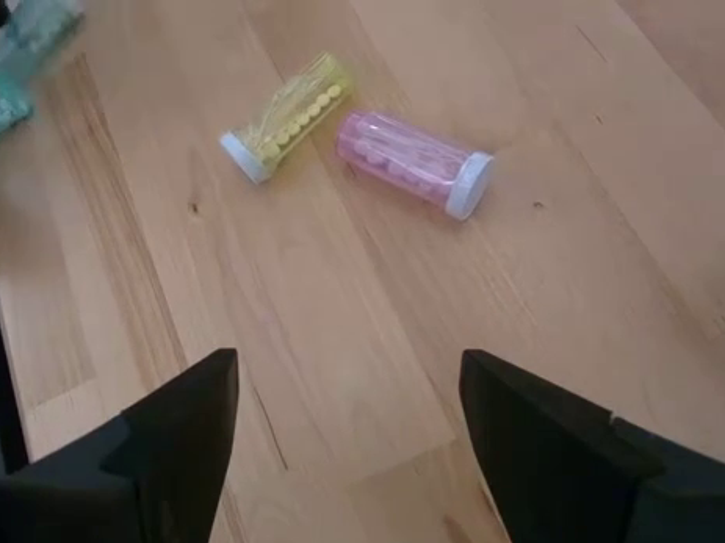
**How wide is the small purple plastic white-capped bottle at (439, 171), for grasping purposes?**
0.023 meters

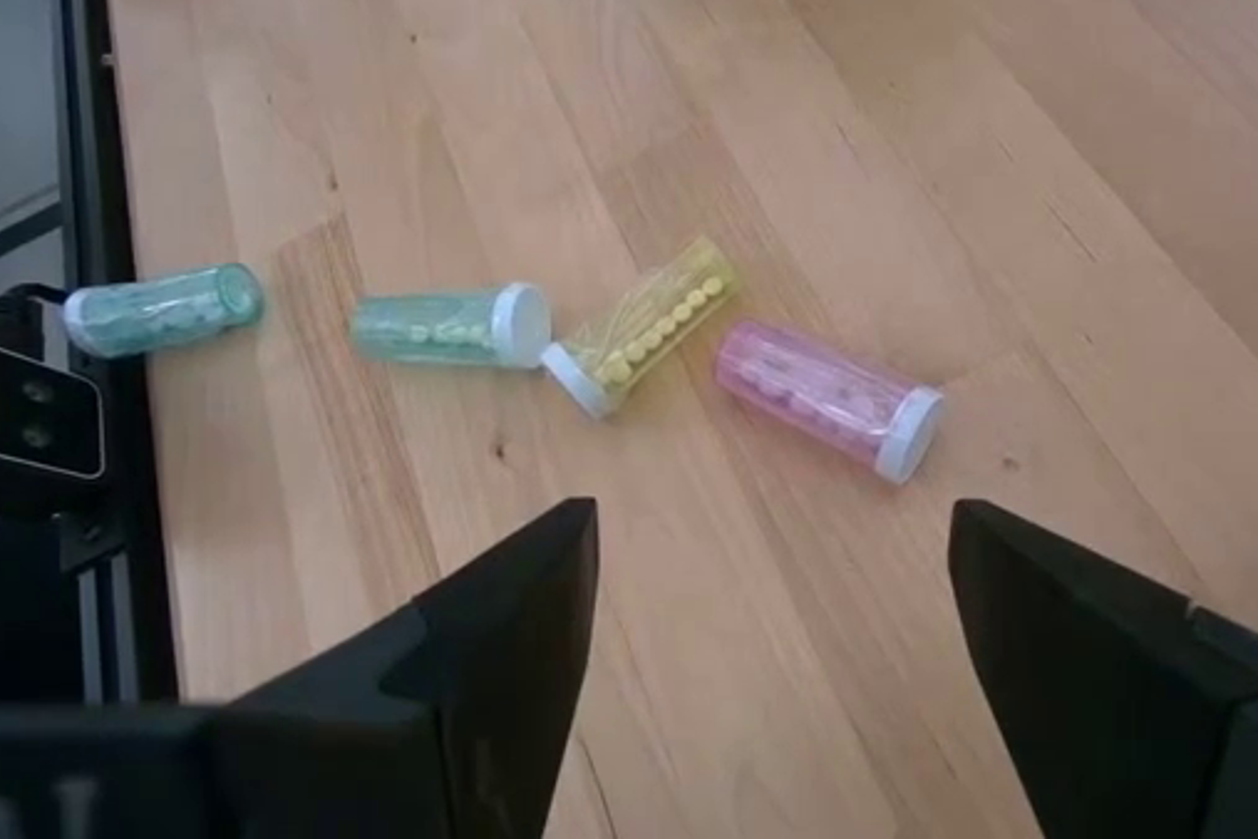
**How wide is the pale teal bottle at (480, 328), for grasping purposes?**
0.022 meters

